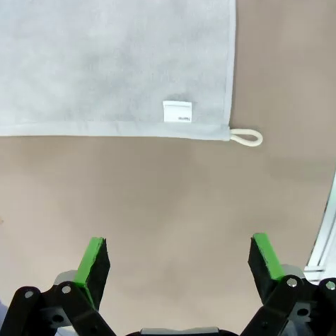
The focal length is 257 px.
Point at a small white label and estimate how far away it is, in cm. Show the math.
Location: (178, 111)
Edge pixels: (163, 111), (191, 111)
Apparent size = 191 − 163 = 28 px
True size ≈ 3.1 cm
Depth = focal length × true size ÷ apparent size = 257 × 3.1 ÷ 28 = 28.5 cm
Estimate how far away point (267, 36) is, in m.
0.240
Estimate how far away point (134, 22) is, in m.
0.248
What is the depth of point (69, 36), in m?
0.256
